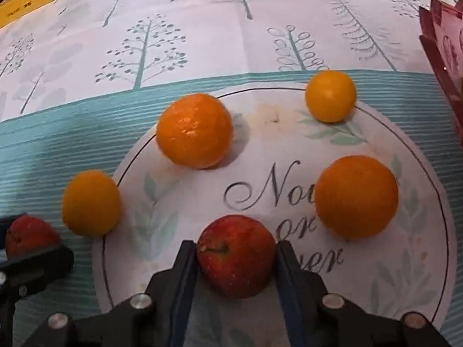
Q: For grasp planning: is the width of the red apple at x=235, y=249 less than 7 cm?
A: Yes
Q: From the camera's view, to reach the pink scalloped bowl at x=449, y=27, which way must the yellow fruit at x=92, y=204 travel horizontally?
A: Right
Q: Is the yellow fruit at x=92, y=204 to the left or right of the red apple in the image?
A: Left
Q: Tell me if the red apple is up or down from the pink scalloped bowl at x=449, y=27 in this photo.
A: Down
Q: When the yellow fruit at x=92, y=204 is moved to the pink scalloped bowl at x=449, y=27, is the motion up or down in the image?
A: Up
